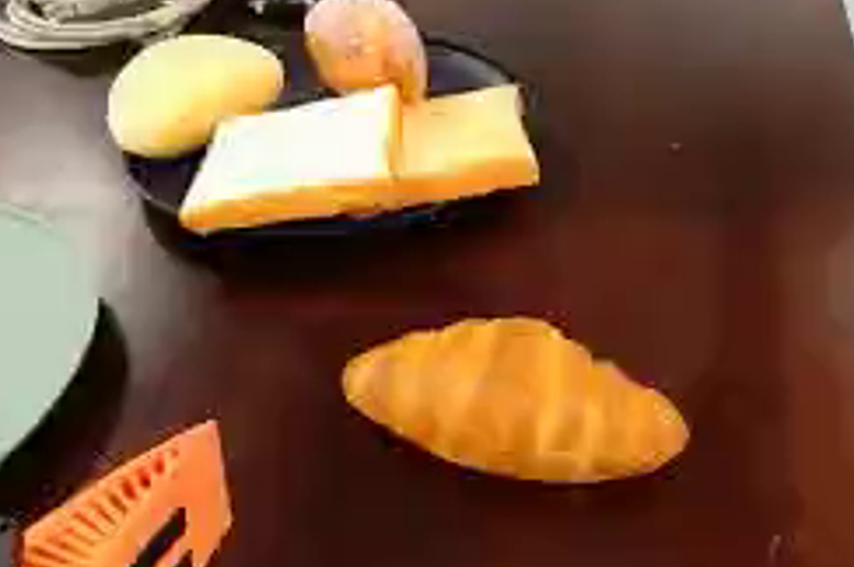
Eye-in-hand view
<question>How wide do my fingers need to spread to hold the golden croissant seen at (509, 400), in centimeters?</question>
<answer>around 6.2 cm</answer>
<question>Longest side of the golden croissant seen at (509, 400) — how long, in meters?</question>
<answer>around 0.129 m</answer>
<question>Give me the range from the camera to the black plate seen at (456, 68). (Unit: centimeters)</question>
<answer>around 58.9 cm</answer>
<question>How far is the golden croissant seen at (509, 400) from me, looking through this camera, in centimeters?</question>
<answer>around 32.0 cm</answer>
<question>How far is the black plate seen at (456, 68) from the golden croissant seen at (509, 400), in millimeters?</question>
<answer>around 335 mm</answer>
